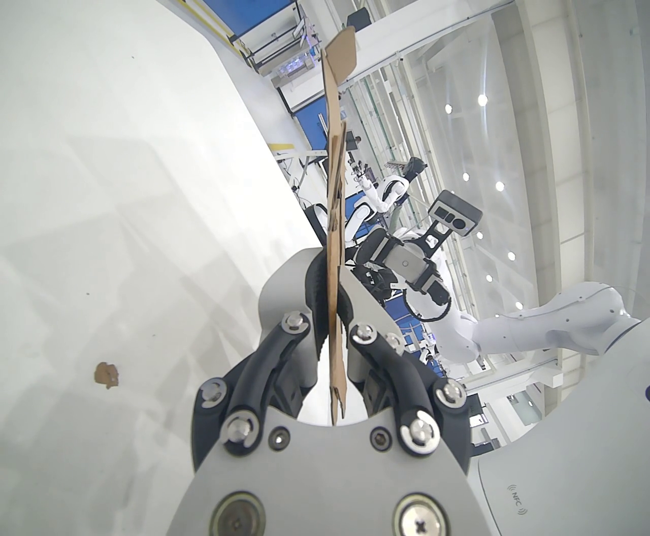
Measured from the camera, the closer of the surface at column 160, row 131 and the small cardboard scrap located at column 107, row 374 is the small cardboard scrap located at column 107, row 374.
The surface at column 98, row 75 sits 17.9cm from the camera.
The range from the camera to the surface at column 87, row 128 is 15.6cm.
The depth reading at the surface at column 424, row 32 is 357.7cm.
